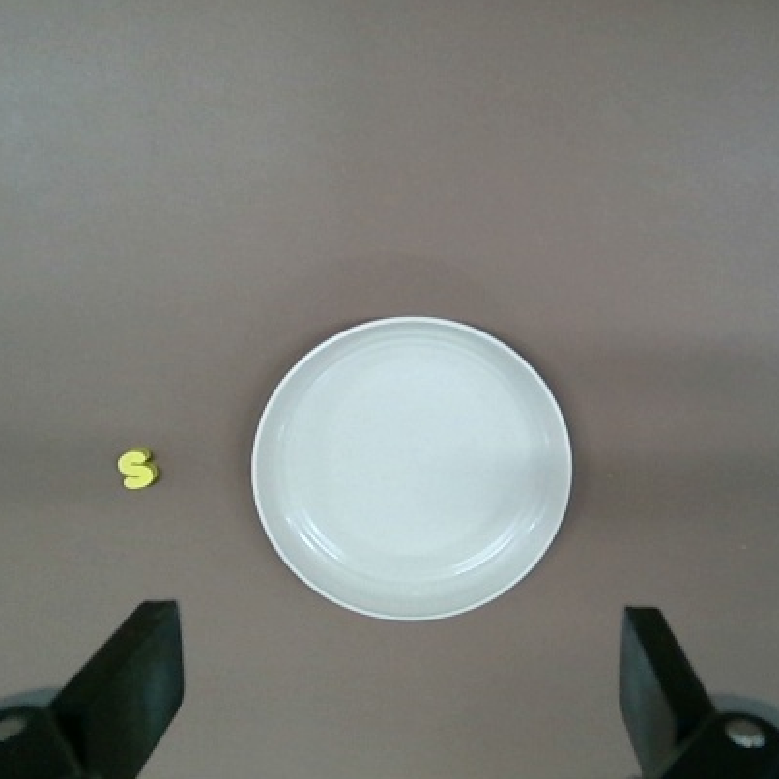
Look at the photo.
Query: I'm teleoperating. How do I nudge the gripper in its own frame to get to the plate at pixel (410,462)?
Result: 0.016 m to the left, 0.049 m down, 0.316 m forward
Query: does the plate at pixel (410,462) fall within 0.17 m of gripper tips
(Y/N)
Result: N
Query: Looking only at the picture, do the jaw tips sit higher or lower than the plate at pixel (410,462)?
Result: lower
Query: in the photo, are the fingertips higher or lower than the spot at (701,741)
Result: higher
